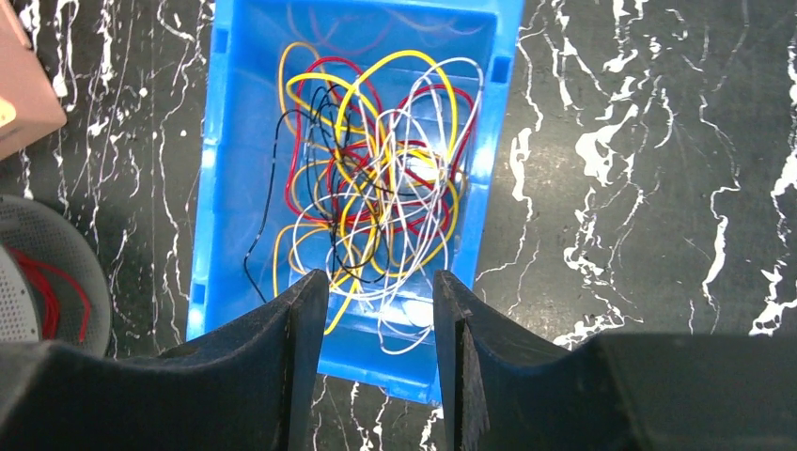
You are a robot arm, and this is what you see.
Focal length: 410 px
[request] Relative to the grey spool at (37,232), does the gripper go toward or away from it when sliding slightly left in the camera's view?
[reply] toward
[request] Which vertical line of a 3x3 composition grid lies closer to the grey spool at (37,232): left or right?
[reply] left
